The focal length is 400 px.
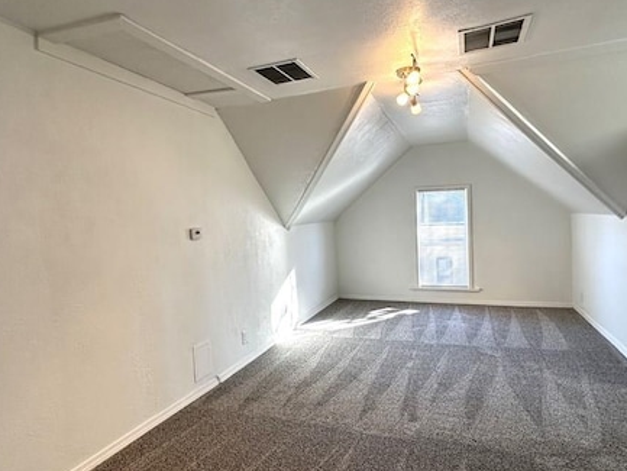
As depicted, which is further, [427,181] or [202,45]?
[427,181]

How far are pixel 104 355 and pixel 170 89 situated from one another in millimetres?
1930

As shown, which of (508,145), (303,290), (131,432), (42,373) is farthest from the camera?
(303,290)

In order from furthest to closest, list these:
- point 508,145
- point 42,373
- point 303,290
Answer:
point 303,290, point 508,145, point 42,373

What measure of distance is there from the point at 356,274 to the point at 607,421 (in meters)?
4.37

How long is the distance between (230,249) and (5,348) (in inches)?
79.2

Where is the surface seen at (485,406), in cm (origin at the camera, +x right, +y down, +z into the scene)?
(125, 124, 286)

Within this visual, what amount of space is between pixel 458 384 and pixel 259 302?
2.12m

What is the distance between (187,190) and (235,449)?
191cm

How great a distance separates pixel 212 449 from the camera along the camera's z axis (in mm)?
2509

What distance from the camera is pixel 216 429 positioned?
2.76m

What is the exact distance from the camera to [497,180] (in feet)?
19.1

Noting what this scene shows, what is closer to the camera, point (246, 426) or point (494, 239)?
point (246, 426)

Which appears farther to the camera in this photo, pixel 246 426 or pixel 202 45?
pixel 246 426

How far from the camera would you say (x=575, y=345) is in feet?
13.1

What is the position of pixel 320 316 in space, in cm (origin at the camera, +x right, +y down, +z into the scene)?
(12, 116, 576)

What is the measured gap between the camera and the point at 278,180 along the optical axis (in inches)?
167

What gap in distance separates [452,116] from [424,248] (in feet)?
7.98

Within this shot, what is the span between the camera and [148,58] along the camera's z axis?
8.26 ft

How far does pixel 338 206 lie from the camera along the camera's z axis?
6122mm

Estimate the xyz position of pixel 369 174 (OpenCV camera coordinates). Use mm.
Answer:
(835, -886, 5823)

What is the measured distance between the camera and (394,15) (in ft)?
6.59

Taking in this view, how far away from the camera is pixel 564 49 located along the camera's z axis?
2.43m
